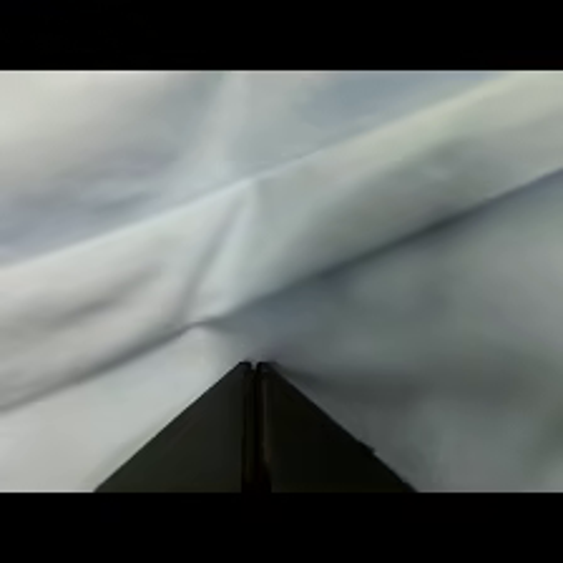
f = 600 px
how far away is the spot at (46,94) from the camera in this shot
Use centimeters.

14.6 cm

Is the spot at (43,149) less than 20 cm away from where the picture was taken? True or false?

true

how far away is the spot at (31,217) from the camera in this shot
Use centimeters.

15.3 cm

how far away is the spot at (43,149) from the spot at (31,217)
Use centimeters.

1.7 cm

